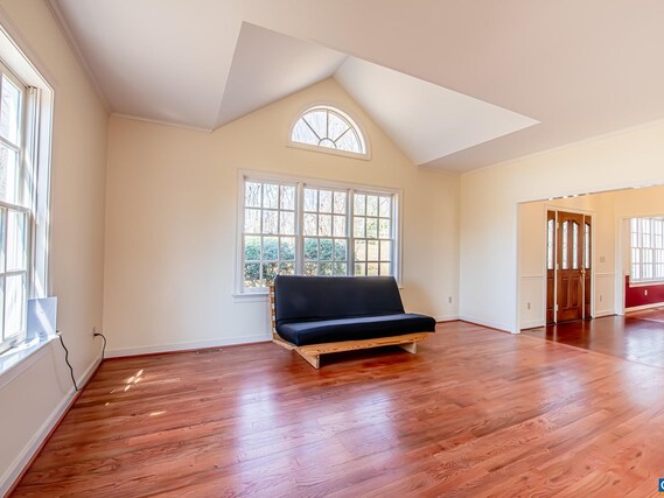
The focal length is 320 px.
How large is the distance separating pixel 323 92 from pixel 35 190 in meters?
3.57

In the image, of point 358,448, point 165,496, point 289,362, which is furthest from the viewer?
point 289,362

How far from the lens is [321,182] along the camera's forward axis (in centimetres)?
447

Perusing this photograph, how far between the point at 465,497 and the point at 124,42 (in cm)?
347

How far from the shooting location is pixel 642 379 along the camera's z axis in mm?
3039

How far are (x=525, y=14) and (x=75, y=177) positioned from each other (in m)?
3.34

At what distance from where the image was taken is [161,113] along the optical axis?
3.38 m

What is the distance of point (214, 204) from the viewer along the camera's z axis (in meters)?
3.85

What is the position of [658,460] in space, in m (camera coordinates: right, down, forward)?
(1.83, 1.19, 1.85)

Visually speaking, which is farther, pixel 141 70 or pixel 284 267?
pixel 284 267

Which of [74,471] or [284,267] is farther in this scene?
[284,267]

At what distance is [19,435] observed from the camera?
1.60 m

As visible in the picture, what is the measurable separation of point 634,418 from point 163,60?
4339mm

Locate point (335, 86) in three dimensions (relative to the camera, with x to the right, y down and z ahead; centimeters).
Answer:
(4, -230, 457)

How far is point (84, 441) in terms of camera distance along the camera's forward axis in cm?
190

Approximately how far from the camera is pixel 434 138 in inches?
180

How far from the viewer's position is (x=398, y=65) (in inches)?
103

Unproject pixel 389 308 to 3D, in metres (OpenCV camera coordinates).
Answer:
(0.76, 0.79, 4.31)

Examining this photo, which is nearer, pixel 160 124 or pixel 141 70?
pixel 141 70

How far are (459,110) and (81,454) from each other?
4.67 m

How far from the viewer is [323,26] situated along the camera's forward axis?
2.15m

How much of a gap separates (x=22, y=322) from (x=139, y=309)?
1.69m

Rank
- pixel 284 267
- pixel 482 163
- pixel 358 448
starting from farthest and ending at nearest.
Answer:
pixel 482 163, pixel 284 267, pixel 358 448
